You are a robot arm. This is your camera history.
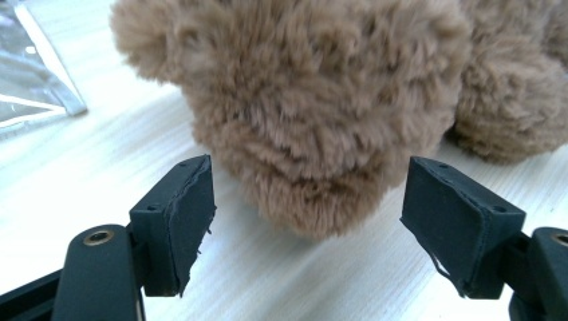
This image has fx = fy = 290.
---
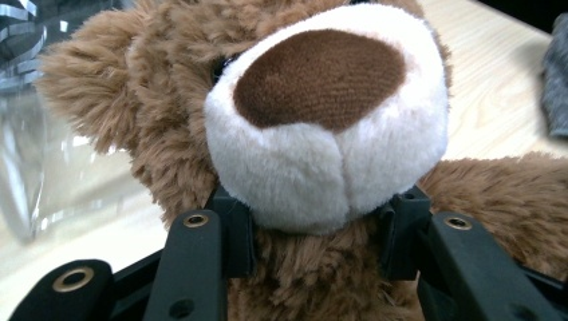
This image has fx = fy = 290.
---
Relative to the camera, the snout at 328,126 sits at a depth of 0.070m.
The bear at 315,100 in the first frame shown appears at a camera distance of 0.094m.
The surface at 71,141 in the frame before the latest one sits 0.193m from the camera.
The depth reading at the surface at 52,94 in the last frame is 0.100m.
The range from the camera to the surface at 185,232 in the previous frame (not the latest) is 0.078m.
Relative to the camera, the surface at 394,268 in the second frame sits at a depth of 0.081m.
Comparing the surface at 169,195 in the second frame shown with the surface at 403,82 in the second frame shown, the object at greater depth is the surface at 169,195 in the second frame shown.
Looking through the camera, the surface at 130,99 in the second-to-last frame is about 0.220m away.
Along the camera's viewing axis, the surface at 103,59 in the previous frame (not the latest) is 0.252m out.
